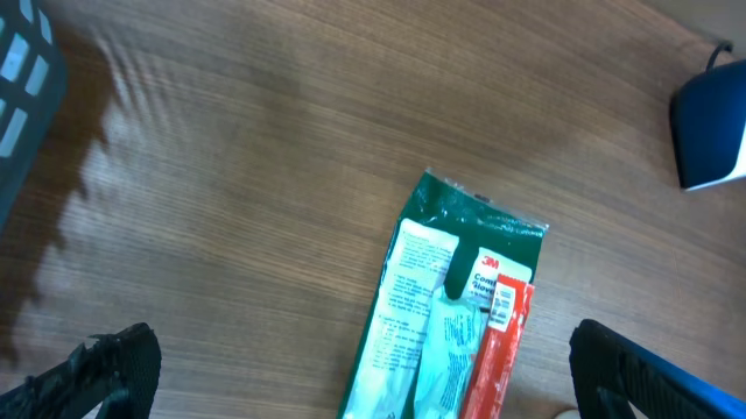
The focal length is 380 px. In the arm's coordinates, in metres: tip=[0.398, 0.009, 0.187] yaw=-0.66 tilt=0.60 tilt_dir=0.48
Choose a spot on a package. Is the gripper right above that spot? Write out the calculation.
Package: at (455, 324)
Going straight down, the gripper lands at: (300, 274)
Gap right in the image ≈ 0.109 m
Gap up in the image ≈ -0.034 m
Image right, in the arm's axes = (cos(yaw), sin(yaw)) = (cos(-0.66), sin(-0.66)) = (0.790, -0.613)
Image up, in the arm's axes = (-sin(yaw), cos(yaw)) = (0.613, 0.790)
Move = gap right × image right + gap up × image up = 0.109 × (0.790, -0.613) + (-0.034) × (0.613, 0.790) = (0.065, -0.094) m
New position = tip + move = (0.398, 0.009) + (0.065, -0.094) = (0.463, -0.085) m
Length of the move = √(0.065² + (-0.094)²) = 0.114 m
Lined up (within 0.02 m)? 0.114 ≥ 0.02, so no
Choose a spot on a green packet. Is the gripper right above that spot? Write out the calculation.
Green packet: at (459, 238)
Going straight down, the gripper lands at: (300, 274)
Gap right in the image ≈ 0.129 m
Gap up in the image ≈ 0.029 m
Image right, in the arm's axes = (cos(yaw), sin(yaw)) = (cos(-0.66), sin(-0.66)) = (0.790, -0.613)
Image up, in the arm's axes = (-sin(yaw), cos(yaw)) = (0.613, 0.790)
Move = gap right × image right + gap up × image up = 0.129 × (0.790, -0.613) + 0.029 × (0.613, 0.790) = (0.120, -0.056) m
New position = tip + move = (0.398, 0.009) + (0.120, -0.056) = (0.518, -0.047) m
Length of the move = √(0.120² + (-0.056)²) = 0.132 m
Lined up (within 0.02 m)? 0.132 ≥ 0.02, so no
